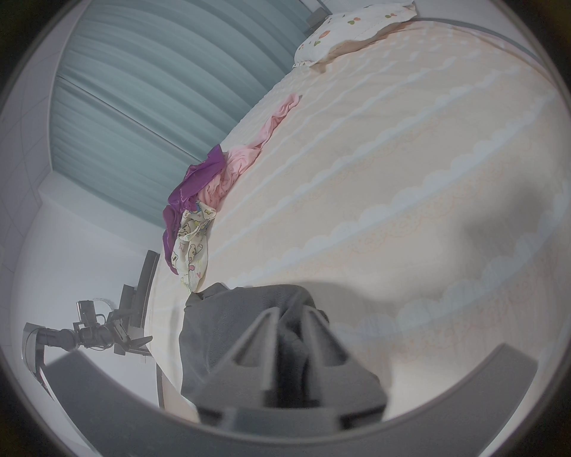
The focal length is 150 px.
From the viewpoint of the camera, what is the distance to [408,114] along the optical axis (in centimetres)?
11.4

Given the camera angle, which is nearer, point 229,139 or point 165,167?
point 229,139

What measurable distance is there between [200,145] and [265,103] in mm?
1087

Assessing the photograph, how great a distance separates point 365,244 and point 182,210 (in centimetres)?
41.5

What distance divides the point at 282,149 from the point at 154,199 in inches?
95.73

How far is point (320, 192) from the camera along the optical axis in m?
0.163

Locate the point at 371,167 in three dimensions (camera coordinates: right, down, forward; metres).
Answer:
(0.083, -0.060, 0.131)

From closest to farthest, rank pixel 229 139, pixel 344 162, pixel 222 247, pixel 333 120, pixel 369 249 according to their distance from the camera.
pixel 369 249
pixel 344 162
pixel 333 120
pixel 222 247
pixel 229 139

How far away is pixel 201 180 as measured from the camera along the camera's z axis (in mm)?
335

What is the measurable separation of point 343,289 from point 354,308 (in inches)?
0.66

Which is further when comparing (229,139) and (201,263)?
(229,139)

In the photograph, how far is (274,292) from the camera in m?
0.115

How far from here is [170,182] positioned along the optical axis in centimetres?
163.1

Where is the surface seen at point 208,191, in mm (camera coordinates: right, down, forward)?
(-187, -92, 349)

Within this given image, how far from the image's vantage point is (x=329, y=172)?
16.6cm

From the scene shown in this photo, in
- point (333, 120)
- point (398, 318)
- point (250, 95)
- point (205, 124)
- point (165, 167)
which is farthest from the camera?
point (165, 167)

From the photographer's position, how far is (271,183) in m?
0.244

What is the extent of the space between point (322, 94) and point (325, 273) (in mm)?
354

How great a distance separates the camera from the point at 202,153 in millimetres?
1411

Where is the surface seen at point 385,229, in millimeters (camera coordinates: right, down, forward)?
(75, 1, 104)

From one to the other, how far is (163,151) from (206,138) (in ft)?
1.789

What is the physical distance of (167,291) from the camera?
0.493 metres
